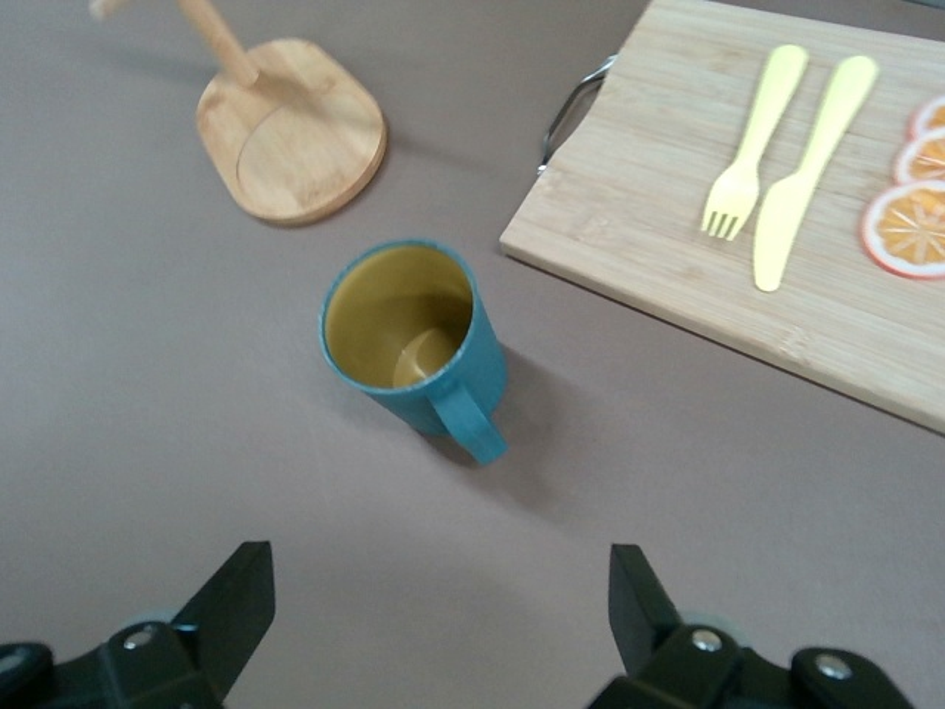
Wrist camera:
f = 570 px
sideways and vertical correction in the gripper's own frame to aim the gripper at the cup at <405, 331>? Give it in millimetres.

36 mm to the left / 63 mm up

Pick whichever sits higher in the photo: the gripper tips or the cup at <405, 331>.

the cup at <405, 331>

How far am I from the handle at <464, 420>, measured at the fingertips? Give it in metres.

0.110 m

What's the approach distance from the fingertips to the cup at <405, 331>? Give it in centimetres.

20.7 cm

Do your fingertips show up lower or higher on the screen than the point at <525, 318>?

lower

